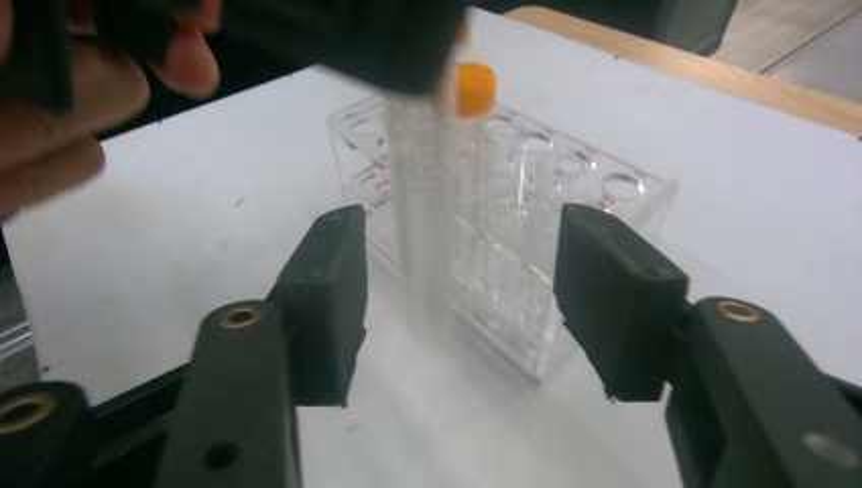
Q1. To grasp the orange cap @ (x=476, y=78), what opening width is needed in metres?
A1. 0.013

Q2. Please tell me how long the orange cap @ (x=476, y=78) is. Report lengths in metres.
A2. 0.018

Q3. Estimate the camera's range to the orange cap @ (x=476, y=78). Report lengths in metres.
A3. 0.150

